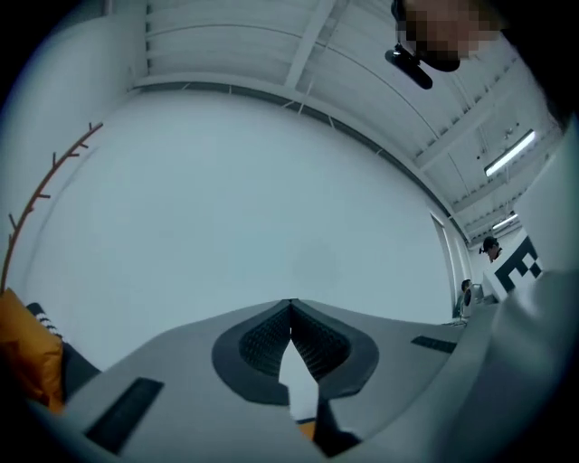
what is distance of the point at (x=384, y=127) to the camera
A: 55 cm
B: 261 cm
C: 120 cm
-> C
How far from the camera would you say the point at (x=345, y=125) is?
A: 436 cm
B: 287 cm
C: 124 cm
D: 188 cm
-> C
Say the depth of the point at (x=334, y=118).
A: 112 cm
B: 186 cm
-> A
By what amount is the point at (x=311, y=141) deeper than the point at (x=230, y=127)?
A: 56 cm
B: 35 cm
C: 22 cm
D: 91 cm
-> C
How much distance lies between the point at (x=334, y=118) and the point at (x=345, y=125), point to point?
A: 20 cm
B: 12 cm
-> A
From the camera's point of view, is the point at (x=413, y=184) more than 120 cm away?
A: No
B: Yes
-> B
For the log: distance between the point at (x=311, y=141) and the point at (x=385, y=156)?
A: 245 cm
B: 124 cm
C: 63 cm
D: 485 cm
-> B
